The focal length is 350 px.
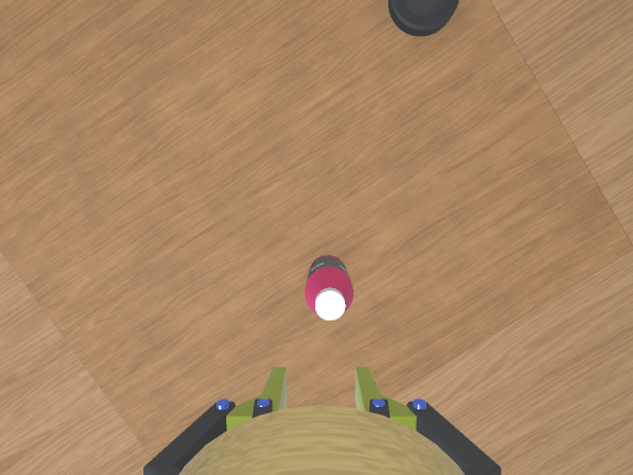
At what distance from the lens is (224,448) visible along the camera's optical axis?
0.072 meters

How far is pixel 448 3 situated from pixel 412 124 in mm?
154

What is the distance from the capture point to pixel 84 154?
0.495 m

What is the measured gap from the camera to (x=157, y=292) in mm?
511

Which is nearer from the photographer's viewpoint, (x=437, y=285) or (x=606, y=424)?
(x=437, y=285)

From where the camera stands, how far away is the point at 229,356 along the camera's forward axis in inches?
20.40

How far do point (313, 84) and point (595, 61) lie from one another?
4.312 ft

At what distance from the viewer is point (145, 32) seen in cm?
47.8

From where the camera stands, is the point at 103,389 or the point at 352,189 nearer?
the point at 352,189

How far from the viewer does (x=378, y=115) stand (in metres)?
0.483

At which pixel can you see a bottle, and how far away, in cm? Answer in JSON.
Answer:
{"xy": [329, 282], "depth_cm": 36.9}

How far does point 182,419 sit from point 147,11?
0.590 metres

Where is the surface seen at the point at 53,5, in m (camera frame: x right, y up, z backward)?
(-0.361, 0.319, -0.477)

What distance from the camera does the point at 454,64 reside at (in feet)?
1.558

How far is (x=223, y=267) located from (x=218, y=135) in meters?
0.189

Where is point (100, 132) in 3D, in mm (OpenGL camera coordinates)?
(-306, 148, -492)

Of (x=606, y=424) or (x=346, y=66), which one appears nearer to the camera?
(x=346, y=66)

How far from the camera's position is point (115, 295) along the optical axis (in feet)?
1.682
